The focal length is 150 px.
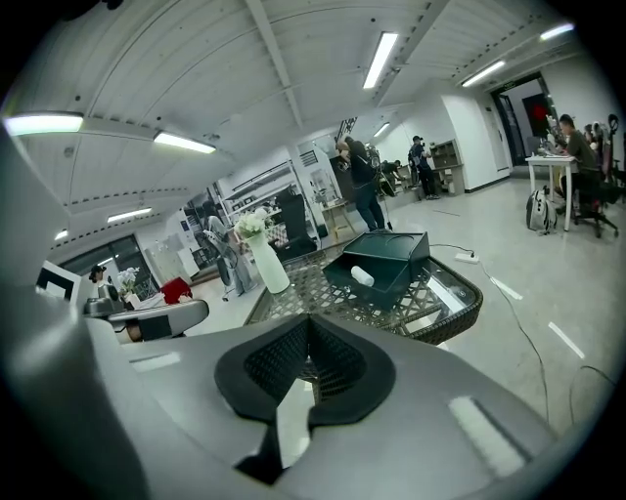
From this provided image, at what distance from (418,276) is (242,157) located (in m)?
4.722

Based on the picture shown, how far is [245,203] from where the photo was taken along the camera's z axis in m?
3.440

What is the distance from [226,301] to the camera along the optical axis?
2.289m

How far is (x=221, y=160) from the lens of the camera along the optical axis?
125.09 inches

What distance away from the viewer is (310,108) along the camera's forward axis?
2.557 m

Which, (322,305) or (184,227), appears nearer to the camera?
(322,305)

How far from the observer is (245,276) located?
89.08 inches

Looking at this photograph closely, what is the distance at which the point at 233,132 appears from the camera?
2369 mm

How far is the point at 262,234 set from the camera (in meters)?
0.523

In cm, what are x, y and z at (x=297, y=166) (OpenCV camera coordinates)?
(-36.2, -197.6, 347.4)

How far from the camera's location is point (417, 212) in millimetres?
2694

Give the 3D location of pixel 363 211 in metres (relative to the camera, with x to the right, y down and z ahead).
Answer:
(0.793, -0.513, 2.189)

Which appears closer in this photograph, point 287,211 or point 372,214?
point 287,211

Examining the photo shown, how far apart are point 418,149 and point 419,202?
4.461ft

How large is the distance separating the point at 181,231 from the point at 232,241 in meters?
4.968

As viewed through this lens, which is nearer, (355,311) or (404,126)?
(355,311)

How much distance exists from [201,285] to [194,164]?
3.541 m

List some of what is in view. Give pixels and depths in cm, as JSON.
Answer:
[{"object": "box", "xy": [386, 263], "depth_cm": 37.5}]
